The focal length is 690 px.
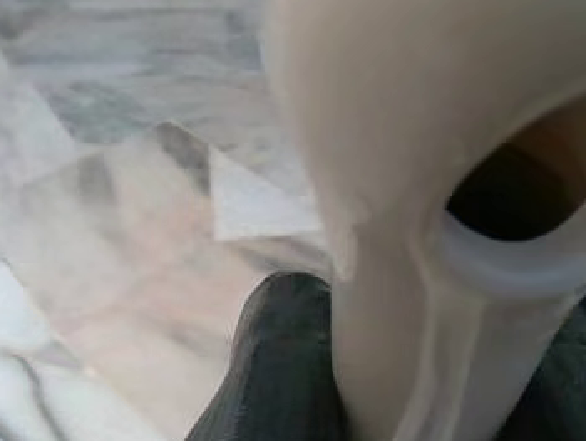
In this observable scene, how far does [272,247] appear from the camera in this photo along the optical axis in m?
1.118

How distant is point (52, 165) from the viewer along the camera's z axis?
1.218 metres

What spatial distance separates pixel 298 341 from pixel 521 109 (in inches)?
1.31

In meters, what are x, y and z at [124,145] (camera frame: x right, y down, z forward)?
(-0.300, -0.134, 1.277)

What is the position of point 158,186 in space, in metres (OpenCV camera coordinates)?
(-0.227, -0.056, 1.201)

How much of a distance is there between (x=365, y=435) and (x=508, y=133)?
0.035 meters

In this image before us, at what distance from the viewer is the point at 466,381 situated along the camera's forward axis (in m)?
0.062

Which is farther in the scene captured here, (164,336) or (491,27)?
(164,336)

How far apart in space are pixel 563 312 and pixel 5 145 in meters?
1.304

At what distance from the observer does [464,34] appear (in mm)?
57

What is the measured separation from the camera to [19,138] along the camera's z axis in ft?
4.142

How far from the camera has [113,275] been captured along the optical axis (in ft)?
3.435

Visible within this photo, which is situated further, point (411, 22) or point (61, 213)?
point (61, 213)

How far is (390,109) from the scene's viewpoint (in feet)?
0.205

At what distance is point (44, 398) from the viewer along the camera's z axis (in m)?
0.893

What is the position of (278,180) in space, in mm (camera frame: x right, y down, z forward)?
(-23, -70, 1239)

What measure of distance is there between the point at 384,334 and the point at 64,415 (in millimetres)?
902

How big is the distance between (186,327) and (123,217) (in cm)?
25.0

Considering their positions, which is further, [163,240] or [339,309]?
[163,240]

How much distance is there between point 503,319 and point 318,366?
2.1 centimetres

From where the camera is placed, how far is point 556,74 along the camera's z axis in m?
0.058
